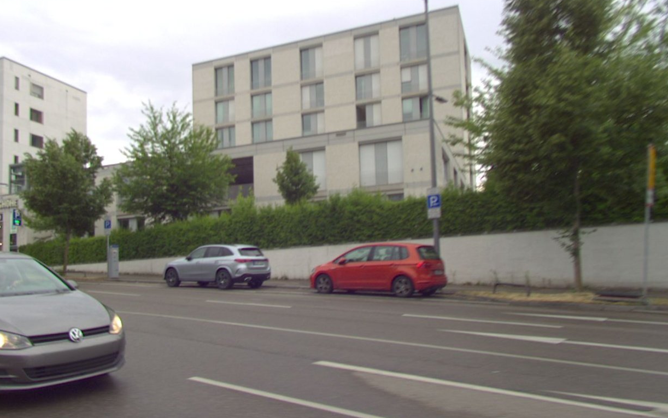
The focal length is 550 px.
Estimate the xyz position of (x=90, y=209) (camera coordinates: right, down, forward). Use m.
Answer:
(-12.73, -0.03, 27.23)

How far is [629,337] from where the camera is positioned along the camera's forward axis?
29.3 ft

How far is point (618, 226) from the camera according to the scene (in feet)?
62.7

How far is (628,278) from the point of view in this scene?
61.7ft

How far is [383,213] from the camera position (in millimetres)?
23752

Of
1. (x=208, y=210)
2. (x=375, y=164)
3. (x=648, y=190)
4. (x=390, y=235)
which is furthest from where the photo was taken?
(x=375, y=164)

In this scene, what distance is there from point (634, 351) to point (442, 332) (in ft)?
8.84

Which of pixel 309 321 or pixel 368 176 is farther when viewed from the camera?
pixel 368 176

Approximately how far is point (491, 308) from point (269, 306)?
210 inches

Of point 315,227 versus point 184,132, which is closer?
point 315,227

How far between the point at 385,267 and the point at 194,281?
8086 millimetres

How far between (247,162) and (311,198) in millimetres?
14405

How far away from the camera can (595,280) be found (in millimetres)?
19296

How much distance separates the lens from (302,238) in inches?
1017

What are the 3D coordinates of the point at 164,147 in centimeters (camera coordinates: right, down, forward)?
(-1054, -371, 3321)

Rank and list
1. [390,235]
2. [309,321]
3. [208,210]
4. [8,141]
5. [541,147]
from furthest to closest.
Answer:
[8,141], [208,210], [390,235], [541,147], [309,321]

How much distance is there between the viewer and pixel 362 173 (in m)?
37.7

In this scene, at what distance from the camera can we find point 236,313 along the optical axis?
12106 mm

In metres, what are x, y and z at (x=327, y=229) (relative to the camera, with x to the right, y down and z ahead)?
(-0.36, 0.91, 24.89)

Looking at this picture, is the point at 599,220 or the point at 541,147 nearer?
the point at 541,147

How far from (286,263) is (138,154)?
13.0 metres

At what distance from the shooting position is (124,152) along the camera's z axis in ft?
107

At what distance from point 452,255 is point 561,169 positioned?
7594 millimetres
